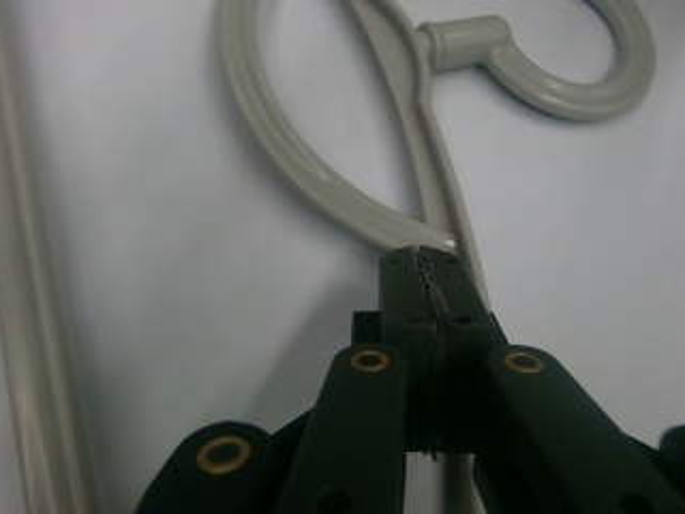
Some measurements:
I'd like the distance from the camera to the spot at pixel (159, 159).
(A) 0.184 m (B) 0.105 m (C) 0.324 m
Answer:
B
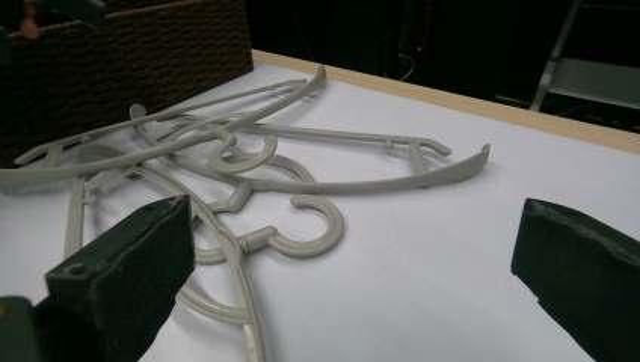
I'd like the distance from the camera to the spot at pixel (470, 61).
(A) 0.902 m (B) 1.385 m (C) 0.588 m (D) 2.126 m
Answer:
B
